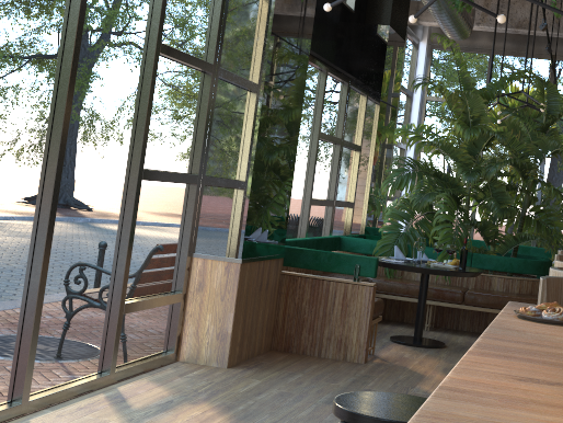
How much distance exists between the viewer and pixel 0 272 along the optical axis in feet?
16.8

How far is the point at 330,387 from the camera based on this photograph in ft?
22.5

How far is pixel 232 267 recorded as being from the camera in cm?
717

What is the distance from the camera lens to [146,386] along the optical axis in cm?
636

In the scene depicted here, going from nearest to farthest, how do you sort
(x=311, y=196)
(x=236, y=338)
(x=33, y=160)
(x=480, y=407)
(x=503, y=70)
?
(x=480, y=407) → (x=33, y=160) → (x=236, y=338) → (x=311, y=196) → (x=503, y=70)

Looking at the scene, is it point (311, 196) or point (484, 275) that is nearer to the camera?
point (311, 196)

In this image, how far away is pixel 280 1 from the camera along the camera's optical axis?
7.22m

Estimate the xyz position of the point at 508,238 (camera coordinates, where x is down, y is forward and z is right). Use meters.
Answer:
(0.31, 10.90, 2.58)

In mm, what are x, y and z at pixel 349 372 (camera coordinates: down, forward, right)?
(1209, 7490, 529)

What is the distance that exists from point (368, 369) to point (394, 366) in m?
0.35

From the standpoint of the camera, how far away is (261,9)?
7.13 meters

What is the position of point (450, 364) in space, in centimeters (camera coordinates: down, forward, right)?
(130, 828, 144)

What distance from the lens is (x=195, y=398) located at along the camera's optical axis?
6155 millimetres

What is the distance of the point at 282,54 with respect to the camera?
7404 millimetres

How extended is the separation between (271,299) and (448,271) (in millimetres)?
1763

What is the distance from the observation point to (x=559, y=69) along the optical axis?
47.2ft

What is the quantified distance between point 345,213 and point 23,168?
621 cm

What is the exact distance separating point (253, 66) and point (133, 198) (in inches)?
58.5

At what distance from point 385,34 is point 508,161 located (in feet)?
6.64

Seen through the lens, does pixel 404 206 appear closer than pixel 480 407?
No

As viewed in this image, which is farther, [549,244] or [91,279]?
[549,244]

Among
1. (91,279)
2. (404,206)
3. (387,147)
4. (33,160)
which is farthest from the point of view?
(387,147)

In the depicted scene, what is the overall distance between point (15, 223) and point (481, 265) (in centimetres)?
635
